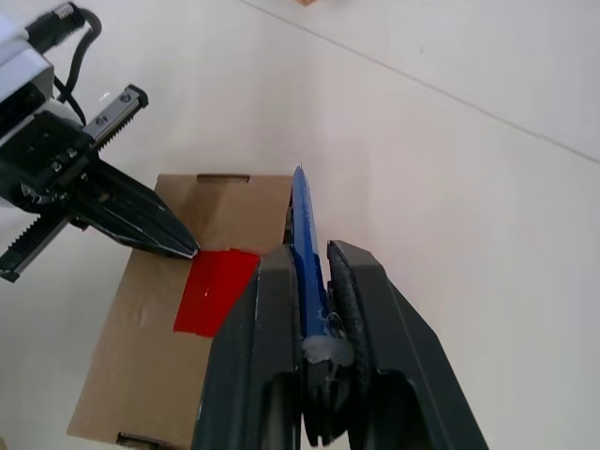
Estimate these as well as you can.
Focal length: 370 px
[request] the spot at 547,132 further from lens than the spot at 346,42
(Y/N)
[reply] N
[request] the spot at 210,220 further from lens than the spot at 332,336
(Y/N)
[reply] Y
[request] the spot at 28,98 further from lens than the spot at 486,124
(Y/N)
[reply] N
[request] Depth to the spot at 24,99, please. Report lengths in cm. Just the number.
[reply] 14.7
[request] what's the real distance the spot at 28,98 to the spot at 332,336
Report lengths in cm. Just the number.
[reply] 15.7
